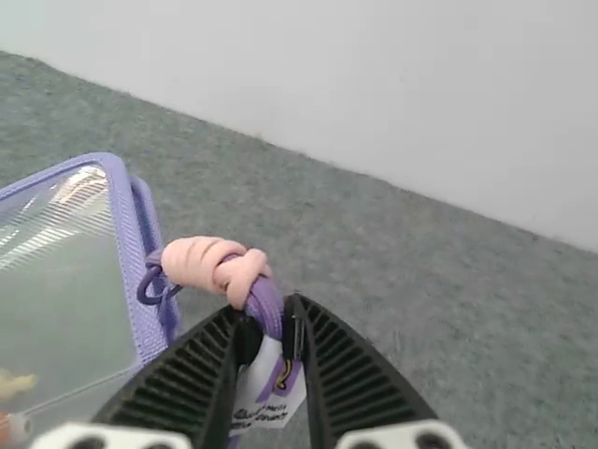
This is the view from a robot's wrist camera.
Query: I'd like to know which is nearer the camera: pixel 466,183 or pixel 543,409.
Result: Pixel 543,409
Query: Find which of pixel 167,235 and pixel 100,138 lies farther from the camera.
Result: Pixel 100,138
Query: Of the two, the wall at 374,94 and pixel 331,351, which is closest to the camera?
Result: Pixel 331,351
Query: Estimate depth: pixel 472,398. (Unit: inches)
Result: 12.6 inches
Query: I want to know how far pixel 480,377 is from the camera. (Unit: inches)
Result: 13.2 inches
